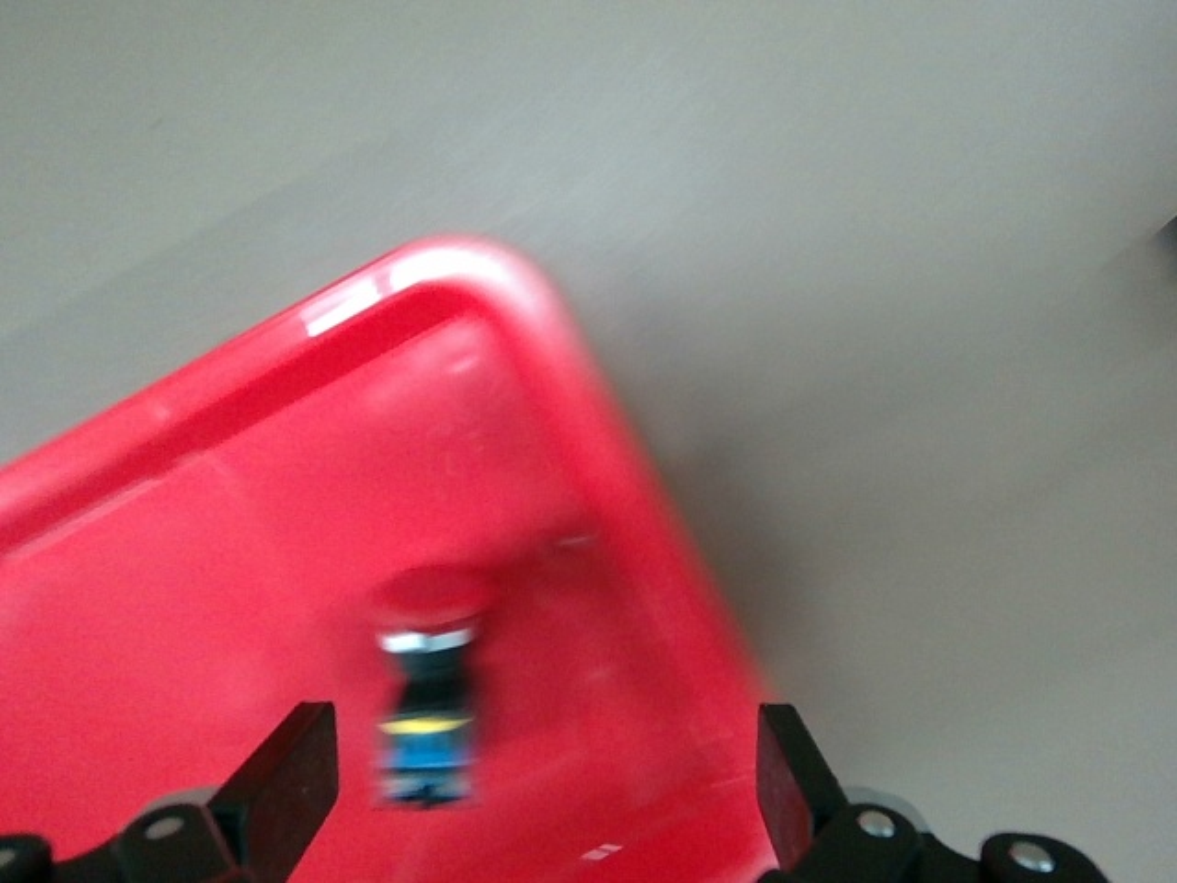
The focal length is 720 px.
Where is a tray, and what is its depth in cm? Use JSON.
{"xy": [221, 534], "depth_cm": 25.0}
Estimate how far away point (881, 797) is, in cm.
28.3
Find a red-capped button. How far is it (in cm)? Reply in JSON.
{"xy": [427, 683], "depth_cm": 24.8}
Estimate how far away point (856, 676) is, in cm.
27.4
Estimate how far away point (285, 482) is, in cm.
24.7
